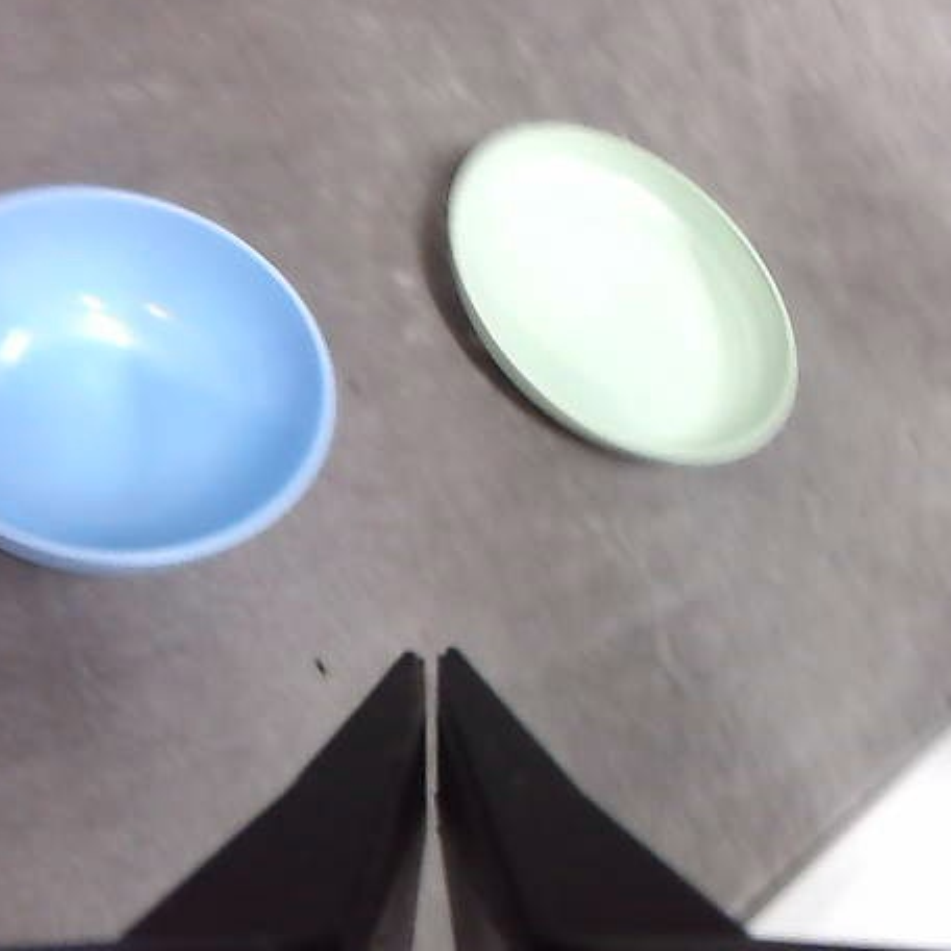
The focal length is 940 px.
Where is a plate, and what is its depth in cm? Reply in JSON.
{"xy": [624, 290], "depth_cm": 49.9}
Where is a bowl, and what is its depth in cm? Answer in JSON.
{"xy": [101, 374], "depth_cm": 34.0}
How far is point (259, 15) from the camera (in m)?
0.482
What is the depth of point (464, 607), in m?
0.371
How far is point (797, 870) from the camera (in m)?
0.381
